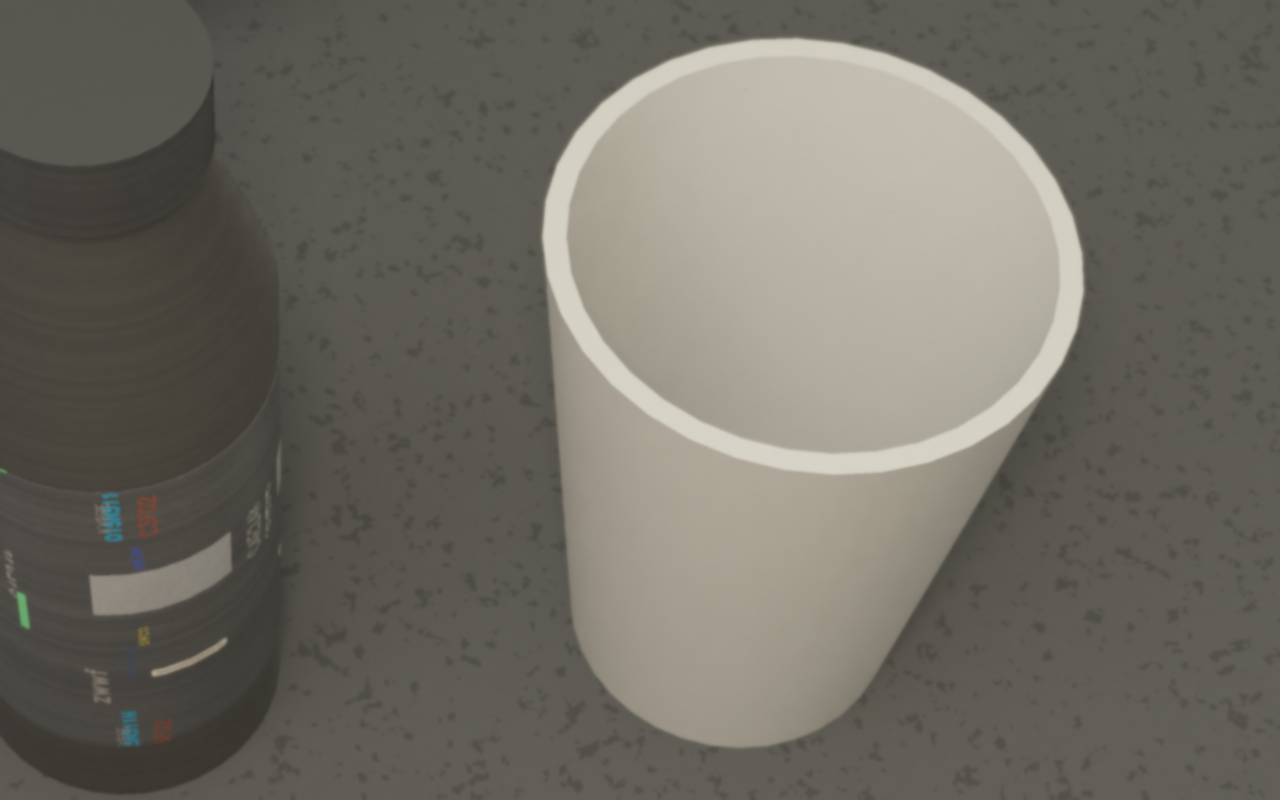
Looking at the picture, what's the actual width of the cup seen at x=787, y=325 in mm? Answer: Approximately 68 mm.
